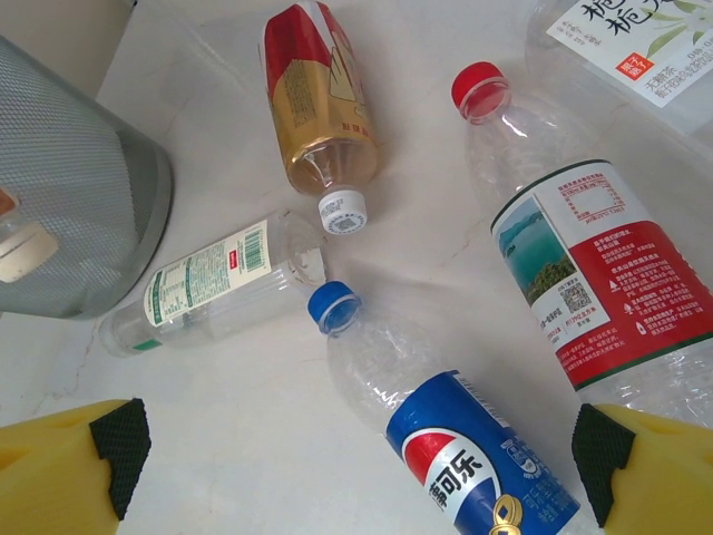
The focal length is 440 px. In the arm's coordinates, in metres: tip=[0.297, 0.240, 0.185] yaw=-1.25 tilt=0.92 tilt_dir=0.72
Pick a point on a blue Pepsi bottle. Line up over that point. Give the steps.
Blue Pepsi bottle: at (478, 469)
Spot straight below the gripper: (479, 428)
Gap right in the image ~ -0.001 m
Gap up in the image ~ -0.015 m
Image right, in the arm's axes = (cos(yaw), sin(yaw)) = (cos(-1.25), sin(-1.25)) = (0.315, -0.949)
Image up, in the arm's axes = (-sin(yaw), cos(yaw)) = (0.949, 0.315)
Move = gap right * image right + gap up * image up = -0.001 * (0.315, -0.949) + (-0.015) * (0.949, 0.315) = (-0.015, -0.004) m
New position = tip + move = (0.297, 0.240) + (-0.015, -0.004) = (0.282, 0.236) m
Distance to move = sqrt((-0.015)**2 + (-0.004)**2) = 0.016 m
Lined up to begin with (within 0.02 m)? 0.016 < 0.02, so yes
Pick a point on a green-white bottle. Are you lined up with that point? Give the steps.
Green-white bottle: at (213, 284)
Spot straight below the gripper: (479, 428)
Gap right in the image ~ -0.160 m
Gap up in the image ~ 0.087 m
Image right, in the arm's axes = (cos(yaw), sin(yaw)) = (cos(-1.25), sin(-1.25)) = (0.315, -0.949)
Image up, in the arm's axes = (-sin(yaw), cos(yaw)) = (0.949, 0.315)
Move = gap right * image right + gap up * image up = -0.160 * (0.315, -0.949) + 0.087 * (0.949, 0.315) = (0.032, 0.179) m
New position = tip + move = (0.297, 0.240) + (0.032, 0.179) = (0.329, 0.419) m
Distance to move = sqrt(0.032**2 + 0.179**2) = 0.182 m
Lined up (within 0.02 m)? 0.182 >= 0.02, so no
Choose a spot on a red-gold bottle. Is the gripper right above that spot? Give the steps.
Red-gold bottle: at (318, 100)
Spot straight below the gripper: (479, 428)
Gap right in the image ~ -0.085 m
Gap up in the image ~ 0.204 m
Image right, in the arm's axes = (cos(yaw), sin(yaw)) = (cos(-1.25), sin(-1.25)) = (0.315, -0.949)
Image up, in the arm's axes = (-sin(yaw), cos(yaw)) = (0.949, 0.315)
Move = gap right * image right + gap up * image up = -0.085 * (0.315, -0.949) + 0.204 * (0.949, 0.315) = (0.167, 0.145) m
New position = tip + move = (0.297, 0.240) + (0.167, 0.145) = (0.464, 0.385) m
Distance to move = sqrt(0.167**2 + 0.145**2) = 0.221 m
Lined up (within 0.02 m)? 0.221 >= 0.02, so no
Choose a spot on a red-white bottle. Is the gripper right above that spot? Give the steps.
Red-white bottle: at (592, 278)
Spot straight below the gripper: (479, 428)
Gap right in the image ~ 0.054 m
Gap up in the image ~ 0.060 m
Image right, in the arm's axes = (cos(yaw), sin(yaw)) = (cos(-1.25), sin(-1.25)) = (0.315, -0.949)
Image up, in the arm's axes = (-sin(yaw), cos(yaw)) = (0.949, 0.315)
Move = gap right * image right + gap up * image up = 0.054 * (0.315, -0.949) + 0.060 * (0.949, 0.315) = (0.074, -0.032) m
New position = tip + move = (0.297, 0.240) + (0.074, -0.032) = (0.371, 0.208) m
Distance to move = sqrt(0.074**2 + (-0.032)**2) = 0.081 m
Lined up (within 0.02 m)? 0.081 >= 0.02, so no
